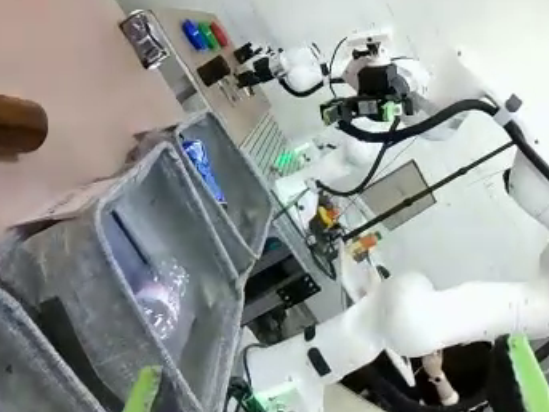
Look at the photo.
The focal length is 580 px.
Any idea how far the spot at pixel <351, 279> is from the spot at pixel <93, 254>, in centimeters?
Somewhere around 182.2 cm.
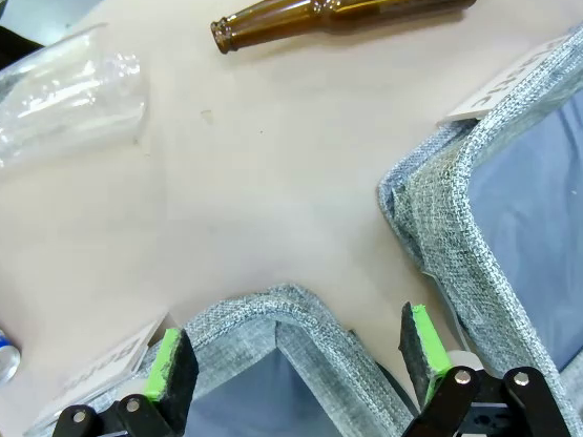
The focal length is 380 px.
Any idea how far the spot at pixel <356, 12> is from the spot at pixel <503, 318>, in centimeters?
Somewhere around 20.6 cm.
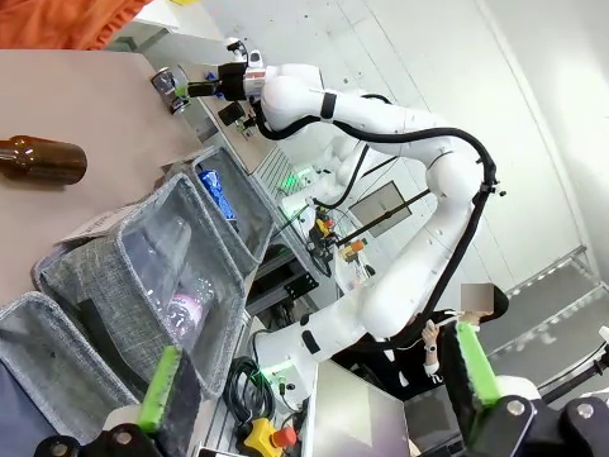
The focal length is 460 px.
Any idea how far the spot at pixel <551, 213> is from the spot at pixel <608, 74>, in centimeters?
Somewhere around 151.0 cm.
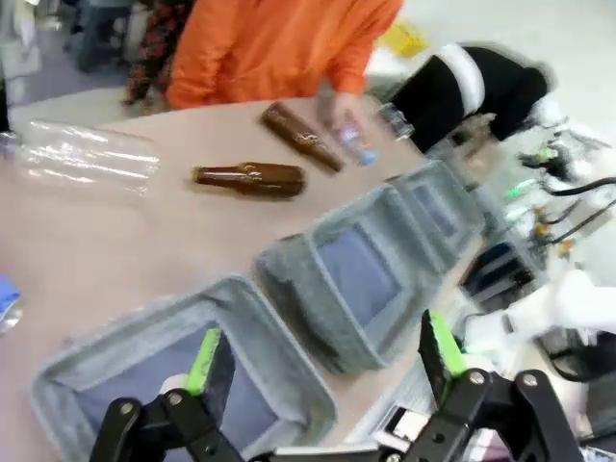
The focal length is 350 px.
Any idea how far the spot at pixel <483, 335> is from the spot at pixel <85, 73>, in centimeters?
Somewhere around 227.5 cm.
